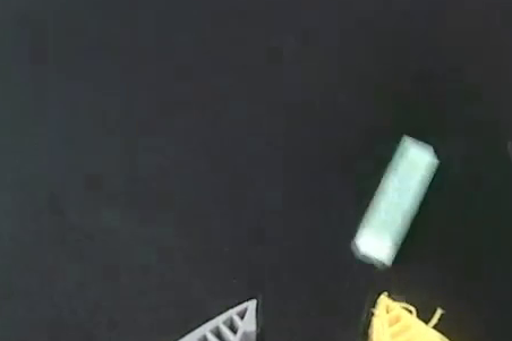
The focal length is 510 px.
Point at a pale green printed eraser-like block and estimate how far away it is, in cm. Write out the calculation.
Pixel: (393, 207)
Edges: (367, 261), (424, 143)
Size in pixels = sqrt((424 - 367)^2 + (261 - 143)^2) = 131 px
True size: about 6.3 cm
Depth = focal length * true size / size in pixels = 510 * 6.3 / 131 = 24.5 cm
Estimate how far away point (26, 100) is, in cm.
26.2
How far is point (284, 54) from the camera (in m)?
0.260
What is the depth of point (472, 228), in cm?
24.5
